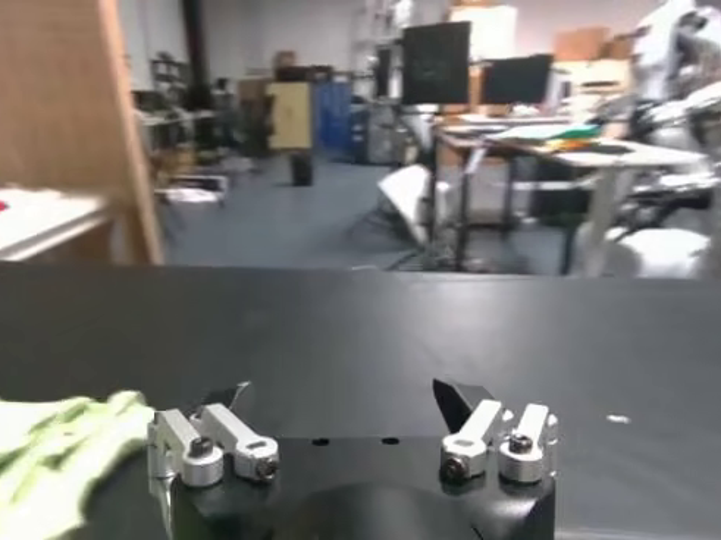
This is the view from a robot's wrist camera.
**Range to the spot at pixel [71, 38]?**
131.5cm

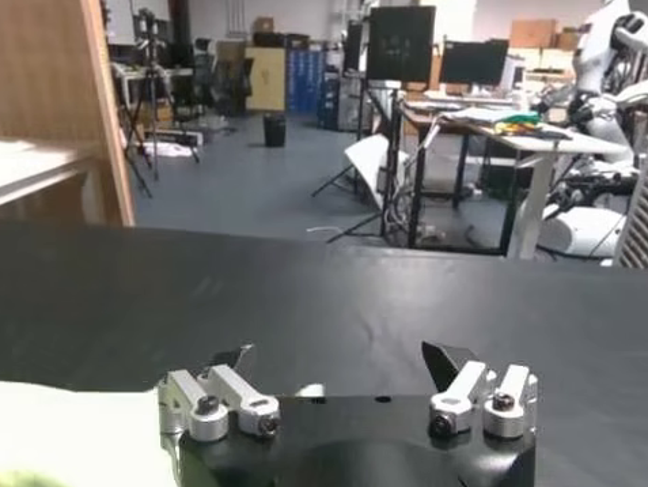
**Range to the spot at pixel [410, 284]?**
51.5cm

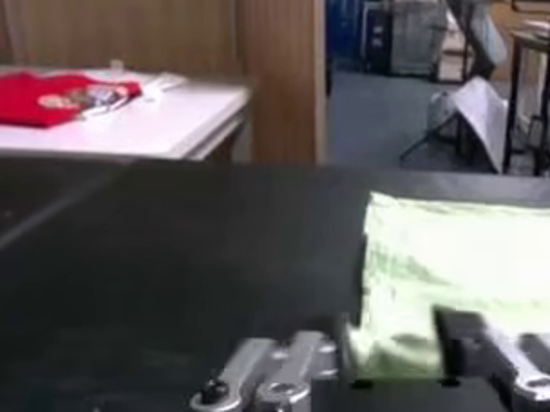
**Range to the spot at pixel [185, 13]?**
137.2cm

